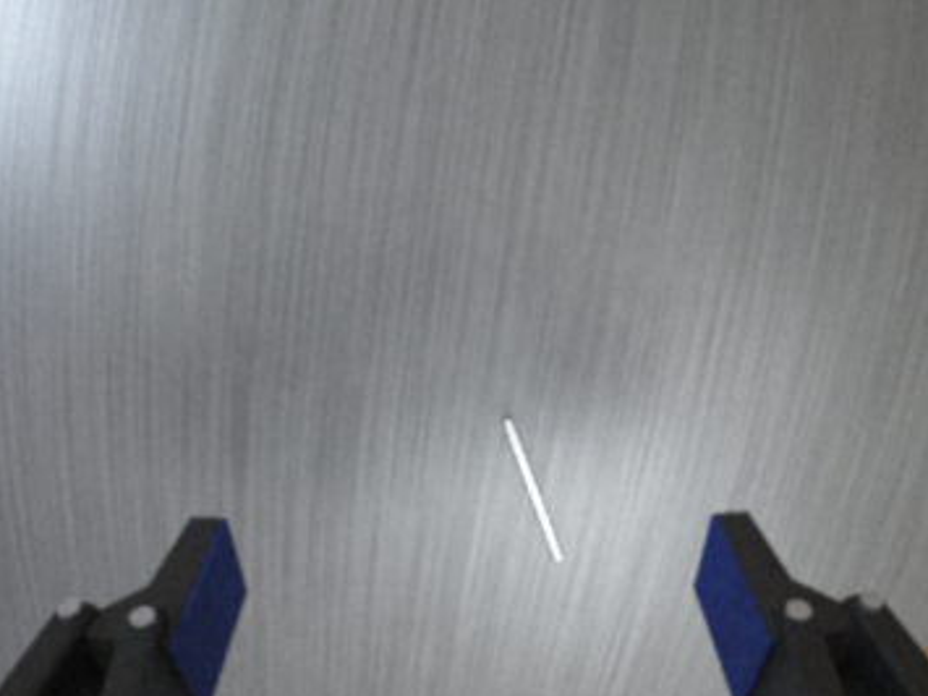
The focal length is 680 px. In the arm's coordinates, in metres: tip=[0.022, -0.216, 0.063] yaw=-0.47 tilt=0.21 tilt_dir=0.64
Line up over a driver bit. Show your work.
Driver bit: pixel (531, 487)
Where the gripper would land: (452, 472)
Error right in the image ≈ 0.020 m
Error up in the image ≈ -0.004 m
Image right, in the arm's axes = (cos(yaw), sin(yaw)) = (cos(-0.47), sin(-0.47)) = (0.892, -0.453)
Image up, in the arm's axes = (-sin(yaw), cos(yaw)) = (0.453, 0.892)
Move = error right × image right + error up × image up = 0.020 × (0.892, -0.453) + (-0.004) × (0.453, 0.892) = (0.016, -0.013) m
Goal = tip + move = (0.022, -0.216) + (0.016, -0.013) = (0.038, -0.229) m
Length of the move = √(0.016² + (-0.013)²) = 0.021 m
Lined up to begin with (within 0.02 m)? 0.021 ≥ 0.02, so no
